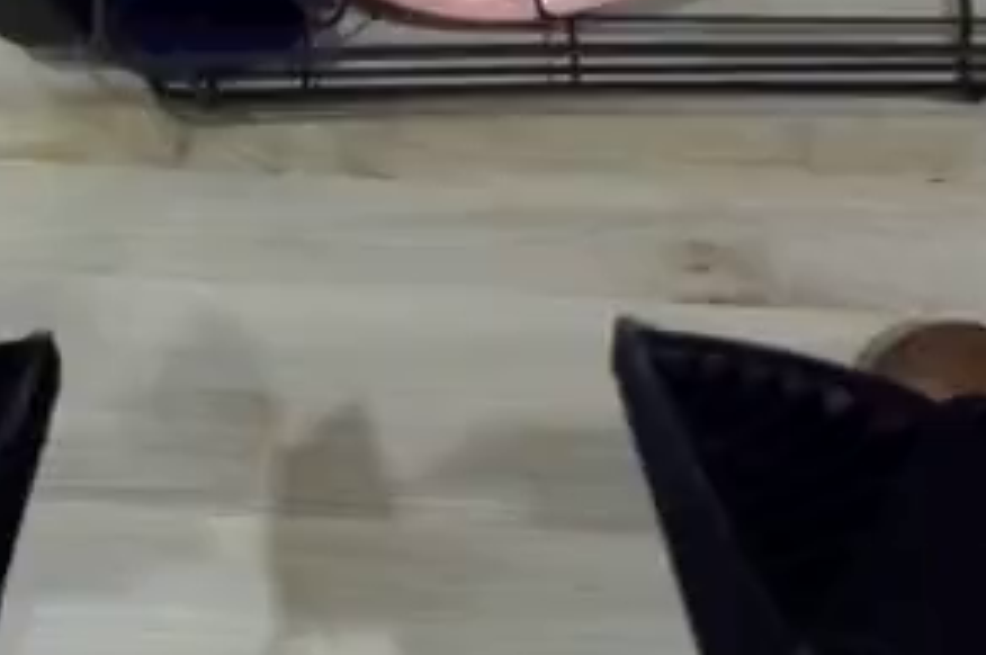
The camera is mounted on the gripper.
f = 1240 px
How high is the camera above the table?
~49.1 centimetres.

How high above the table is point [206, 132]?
~0.0 centimetres.

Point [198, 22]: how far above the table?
~5.3 centimetres.

